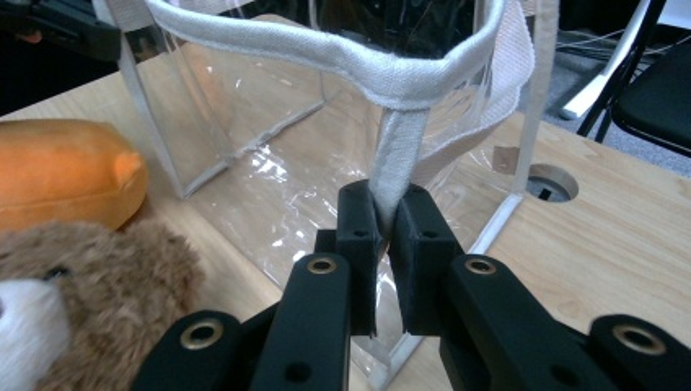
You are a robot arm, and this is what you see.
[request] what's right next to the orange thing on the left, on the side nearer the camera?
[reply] a fluffy brown stuffed animal
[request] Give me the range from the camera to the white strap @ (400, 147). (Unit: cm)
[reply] About 8.9 centimetres.
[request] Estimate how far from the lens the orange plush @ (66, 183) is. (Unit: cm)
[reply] Around 24.4 centimetres.
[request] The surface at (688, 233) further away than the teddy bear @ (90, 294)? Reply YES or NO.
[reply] YES.
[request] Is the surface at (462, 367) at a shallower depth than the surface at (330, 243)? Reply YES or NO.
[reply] YES.
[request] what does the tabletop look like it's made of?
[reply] it looks like light-colored wood.
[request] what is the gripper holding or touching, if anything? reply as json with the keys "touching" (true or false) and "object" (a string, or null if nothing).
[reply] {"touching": true, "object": "white fabric edge of a clear plastic bag"}
